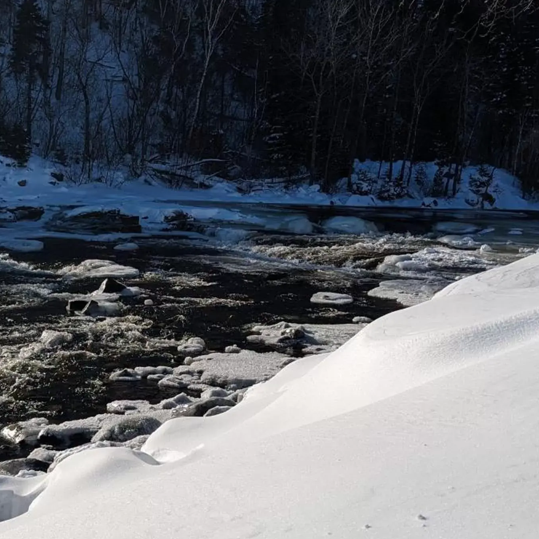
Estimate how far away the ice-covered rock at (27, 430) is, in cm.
571.1
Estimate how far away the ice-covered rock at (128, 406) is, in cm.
628.9
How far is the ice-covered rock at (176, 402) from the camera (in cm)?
617.2
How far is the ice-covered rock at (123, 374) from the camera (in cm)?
717.6
